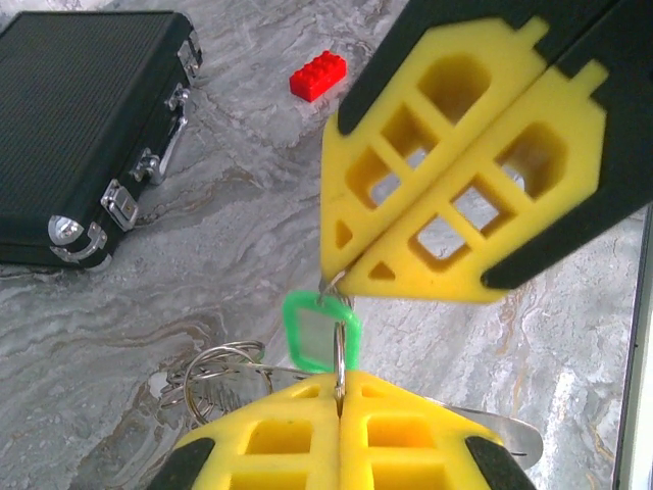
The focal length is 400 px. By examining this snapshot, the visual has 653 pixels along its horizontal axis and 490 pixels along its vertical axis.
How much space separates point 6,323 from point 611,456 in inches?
17.58

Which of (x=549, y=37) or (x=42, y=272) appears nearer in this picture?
(x=549, y=37)

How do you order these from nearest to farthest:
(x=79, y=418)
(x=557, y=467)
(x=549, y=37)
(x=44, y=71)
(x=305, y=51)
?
(x=549, y=37) → (x=557, y=467) → (x=79, y=418) → (x=44, y=71) → (x=305, y=51)

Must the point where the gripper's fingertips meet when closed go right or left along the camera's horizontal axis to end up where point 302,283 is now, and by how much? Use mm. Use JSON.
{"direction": "left", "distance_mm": 25}

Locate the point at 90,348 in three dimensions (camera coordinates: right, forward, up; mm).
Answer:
(-183, 301, -78)

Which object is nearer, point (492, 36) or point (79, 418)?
point (492, 36)

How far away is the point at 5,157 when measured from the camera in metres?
0.317

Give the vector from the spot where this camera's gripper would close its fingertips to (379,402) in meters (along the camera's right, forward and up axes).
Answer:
(0.008, -0.018, 0.006)

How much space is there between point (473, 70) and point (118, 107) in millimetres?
357

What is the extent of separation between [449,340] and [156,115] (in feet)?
1.083

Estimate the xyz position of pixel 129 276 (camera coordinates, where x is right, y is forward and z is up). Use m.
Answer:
(-0.170, 0.334, -0.026)

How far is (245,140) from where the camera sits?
41.7cm

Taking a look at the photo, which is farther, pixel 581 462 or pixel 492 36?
pixel 581 462

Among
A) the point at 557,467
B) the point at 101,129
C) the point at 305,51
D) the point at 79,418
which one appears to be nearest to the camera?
the point at 557,467

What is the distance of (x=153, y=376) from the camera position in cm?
28.9

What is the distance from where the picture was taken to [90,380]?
0.288m

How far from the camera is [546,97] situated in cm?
6.3

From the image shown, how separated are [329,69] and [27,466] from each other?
1.425 ft

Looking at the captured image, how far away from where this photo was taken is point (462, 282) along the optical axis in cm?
7.8

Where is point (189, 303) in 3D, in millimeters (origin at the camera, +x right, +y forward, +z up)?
(-113, 319, -46)

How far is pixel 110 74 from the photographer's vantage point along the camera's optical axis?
1.217ft

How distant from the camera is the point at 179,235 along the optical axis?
355mm

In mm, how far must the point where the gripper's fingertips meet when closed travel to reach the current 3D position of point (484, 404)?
218

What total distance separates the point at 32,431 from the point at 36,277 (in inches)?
5.06

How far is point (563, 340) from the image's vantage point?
0.292 metres

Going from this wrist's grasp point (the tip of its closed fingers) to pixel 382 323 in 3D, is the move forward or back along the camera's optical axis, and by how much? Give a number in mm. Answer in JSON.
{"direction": "forward", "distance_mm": 212}

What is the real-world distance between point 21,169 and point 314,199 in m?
0.235
